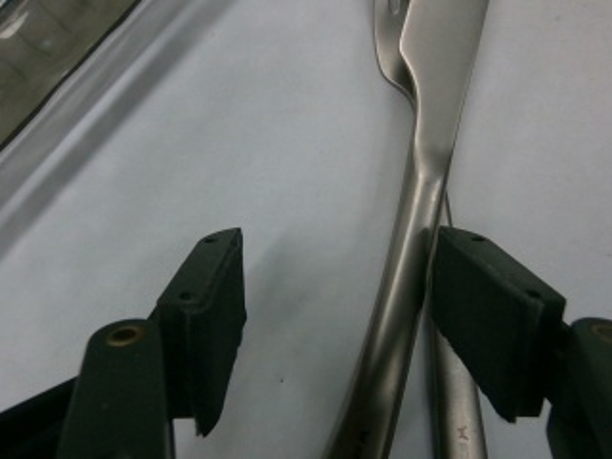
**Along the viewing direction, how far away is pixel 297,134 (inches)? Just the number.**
5.0

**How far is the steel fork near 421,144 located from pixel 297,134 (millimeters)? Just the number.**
38

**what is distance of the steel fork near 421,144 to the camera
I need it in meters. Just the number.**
0.109

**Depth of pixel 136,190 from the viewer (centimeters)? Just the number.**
12.6

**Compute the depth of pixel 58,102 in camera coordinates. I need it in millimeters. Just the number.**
131

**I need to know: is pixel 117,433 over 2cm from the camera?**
yes

